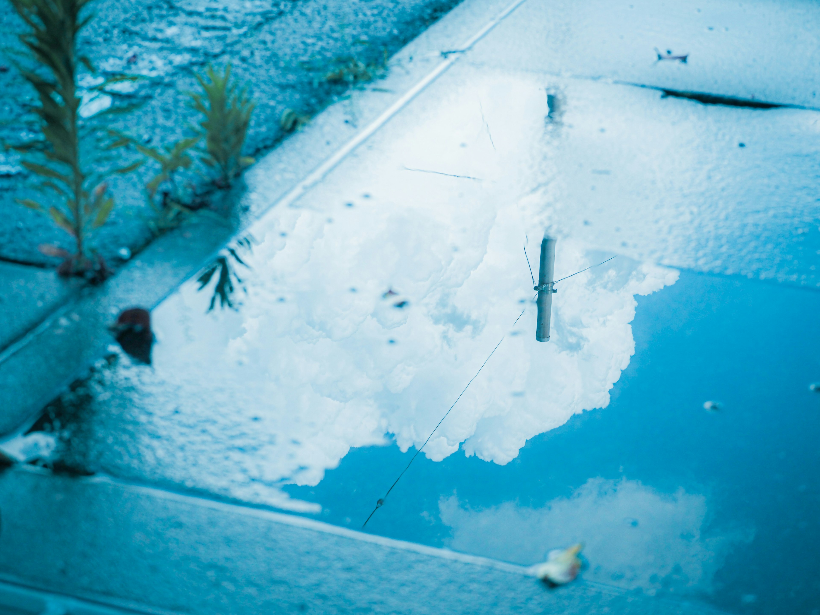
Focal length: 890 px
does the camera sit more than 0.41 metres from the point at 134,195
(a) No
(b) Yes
(b)
